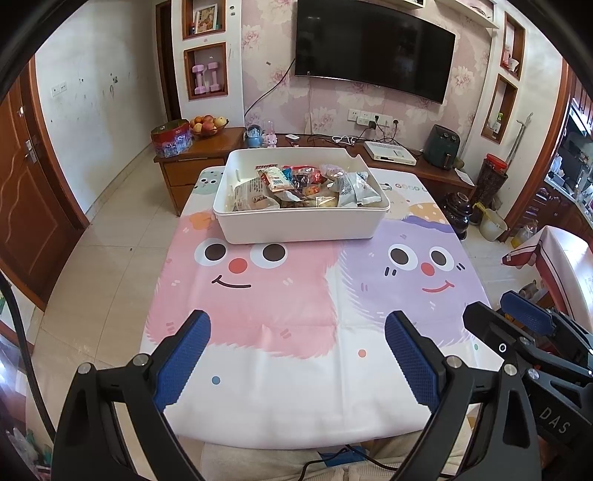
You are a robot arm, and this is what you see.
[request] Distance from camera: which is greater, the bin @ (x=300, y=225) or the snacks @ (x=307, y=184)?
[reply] The snacks
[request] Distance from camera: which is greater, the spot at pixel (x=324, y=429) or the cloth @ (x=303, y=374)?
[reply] The cloth @ (x=303, y=374)
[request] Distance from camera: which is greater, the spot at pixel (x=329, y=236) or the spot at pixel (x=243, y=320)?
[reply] The spot at pixel (x=329, y=236)
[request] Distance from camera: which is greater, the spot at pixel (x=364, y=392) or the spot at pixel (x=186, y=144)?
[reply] The spot at pixel (x=186, y=144)
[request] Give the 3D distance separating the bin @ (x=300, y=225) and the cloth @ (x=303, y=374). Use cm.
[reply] 23.8 cm
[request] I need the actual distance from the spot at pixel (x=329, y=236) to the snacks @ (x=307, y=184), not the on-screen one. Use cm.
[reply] 16.3 cm
